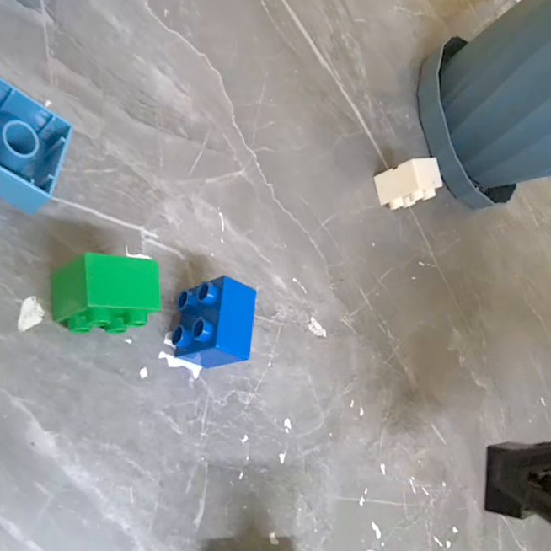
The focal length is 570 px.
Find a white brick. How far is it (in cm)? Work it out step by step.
Location: (407, 184)
Edges: (377, 194), (440, 172)
Span in pixels = √((440 − 377)² + (194 − 172)²) = 67 px
Physical span ≈ 4.3 cm
Distance = focal length × physical span / span in pixels = 570 × 4.3 / 67 = 36.6 cm
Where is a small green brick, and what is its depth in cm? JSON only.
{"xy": [106, 290], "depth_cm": 20.8}
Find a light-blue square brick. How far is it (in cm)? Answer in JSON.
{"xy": [13, 142], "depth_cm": 21.0}
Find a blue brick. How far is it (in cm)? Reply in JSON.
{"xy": [213, 322], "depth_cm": 24.3}
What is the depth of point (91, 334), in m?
0.236
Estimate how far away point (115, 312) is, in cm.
21.4
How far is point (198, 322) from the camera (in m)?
0.244
